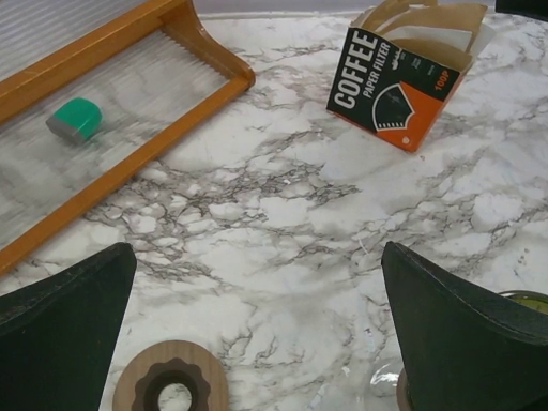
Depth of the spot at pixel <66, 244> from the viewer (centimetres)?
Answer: Estimated at 45.4 cm.
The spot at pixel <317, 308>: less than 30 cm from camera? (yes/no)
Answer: no
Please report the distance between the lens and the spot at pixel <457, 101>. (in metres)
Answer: The camera is 0.605 m from the spot at pixel <457, 101>.
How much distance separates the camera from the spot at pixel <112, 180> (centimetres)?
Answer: Around 47.0 cm.
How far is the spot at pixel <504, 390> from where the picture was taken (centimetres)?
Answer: Roughly 7.2 cm.
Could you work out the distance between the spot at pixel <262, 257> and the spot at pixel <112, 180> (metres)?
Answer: Roughly 0.189 m.
